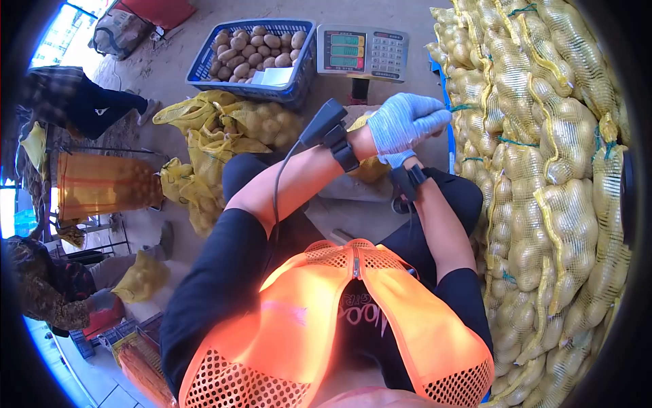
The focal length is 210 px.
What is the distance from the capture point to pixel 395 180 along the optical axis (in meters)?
0.36

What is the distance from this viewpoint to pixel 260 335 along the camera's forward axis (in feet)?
0.53

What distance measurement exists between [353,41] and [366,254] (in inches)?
20.90

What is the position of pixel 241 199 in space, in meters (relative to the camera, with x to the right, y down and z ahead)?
(-0.117, 0.003, 0.301)

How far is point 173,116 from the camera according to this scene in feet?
2.13

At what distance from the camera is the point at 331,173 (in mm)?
285

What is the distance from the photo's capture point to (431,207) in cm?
35.1

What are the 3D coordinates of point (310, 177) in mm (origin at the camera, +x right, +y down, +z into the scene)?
(-11, -26, 286)

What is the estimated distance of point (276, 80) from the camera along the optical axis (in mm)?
710

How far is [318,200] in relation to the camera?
0.87 meters

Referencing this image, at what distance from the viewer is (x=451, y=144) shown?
0.71 meters

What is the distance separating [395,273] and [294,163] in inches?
8.52

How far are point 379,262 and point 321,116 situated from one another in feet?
0.76

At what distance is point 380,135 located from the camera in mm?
242

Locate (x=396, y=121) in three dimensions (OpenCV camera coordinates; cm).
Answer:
(9.3, -9.0, 22.7)

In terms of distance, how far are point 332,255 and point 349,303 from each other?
88 mm

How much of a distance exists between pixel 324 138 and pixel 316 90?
0.72 meters
